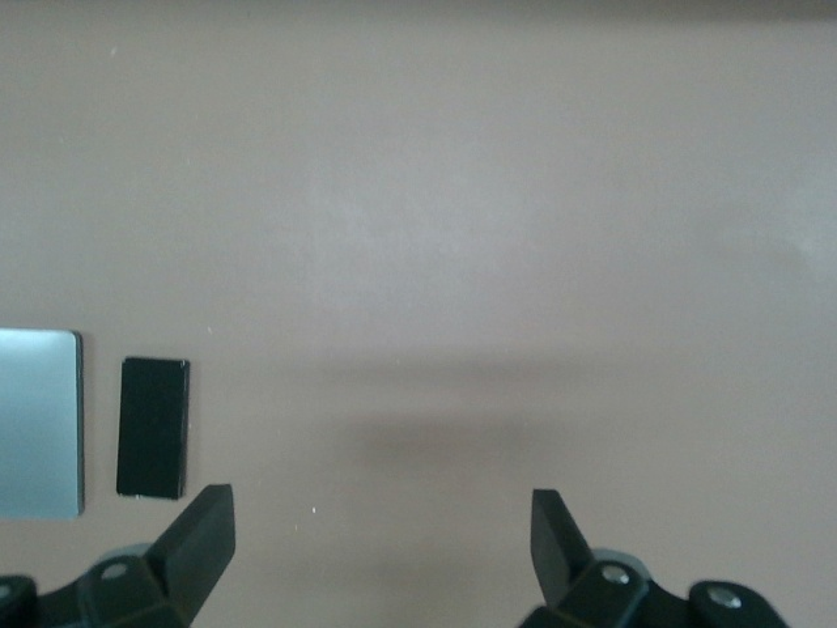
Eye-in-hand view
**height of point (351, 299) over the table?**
0.0 centimeters.

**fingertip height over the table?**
39.9 centimeters.

